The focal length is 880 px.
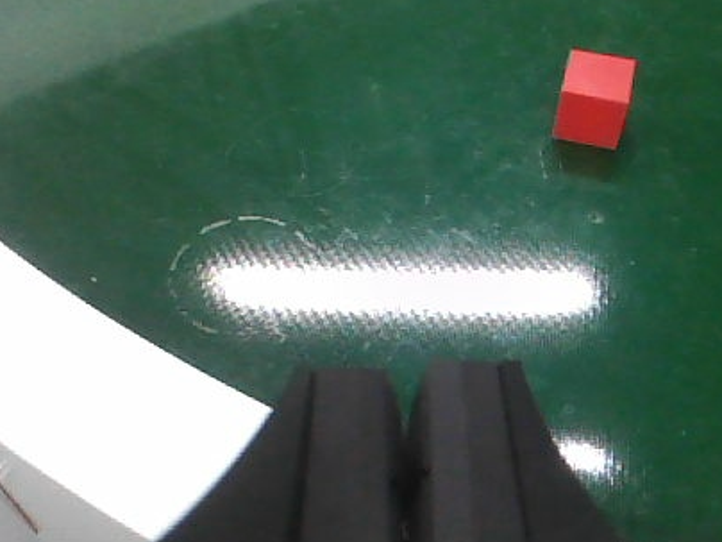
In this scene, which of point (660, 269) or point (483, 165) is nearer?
point (660, 269)

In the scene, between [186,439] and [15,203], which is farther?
[15,203]

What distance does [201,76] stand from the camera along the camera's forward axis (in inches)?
19.65

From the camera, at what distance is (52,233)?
1.414 ft

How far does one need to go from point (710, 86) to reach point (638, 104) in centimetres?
4.6

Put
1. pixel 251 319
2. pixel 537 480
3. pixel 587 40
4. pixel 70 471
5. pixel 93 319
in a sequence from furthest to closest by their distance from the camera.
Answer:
pixel 587 40 → pixel 251 319 → pixel 93 319 → pixel 70 471 → pixel 537 480

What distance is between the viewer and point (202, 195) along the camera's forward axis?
0.44m

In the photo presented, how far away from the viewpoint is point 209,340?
39.4cm

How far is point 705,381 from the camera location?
1.227 feet

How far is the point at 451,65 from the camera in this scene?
1.645 ft

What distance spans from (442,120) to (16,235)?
0.726 feet

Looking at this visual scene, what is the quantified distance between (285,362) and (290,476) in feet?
0.98

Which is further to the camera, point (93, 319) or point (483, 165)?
point (483, 165)

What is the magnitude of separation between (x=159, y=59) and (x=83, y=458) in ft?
0.86

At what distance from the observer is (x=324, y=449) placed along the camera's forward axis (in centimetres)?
9.4

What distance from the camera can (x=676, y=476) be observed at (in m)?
0.35

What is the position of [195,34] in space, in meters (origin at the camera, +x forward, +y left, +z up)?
(0.523, 0.099, 0.141)

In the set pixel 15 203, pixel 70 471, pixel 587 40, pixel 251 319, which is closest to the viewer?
pixel 70 471

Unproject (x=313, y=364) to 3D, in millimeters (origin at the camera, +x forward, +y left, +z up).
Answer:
(385, 20, -40)

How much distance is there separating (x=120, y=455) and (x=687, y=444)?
0.22m

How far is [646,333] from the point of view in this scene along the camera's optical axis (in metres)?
0.39

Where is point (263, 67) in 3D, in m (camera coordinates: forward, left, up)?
(0.504, 0.057, 0.117)

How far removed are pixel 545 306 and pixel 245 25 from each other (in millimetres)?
258
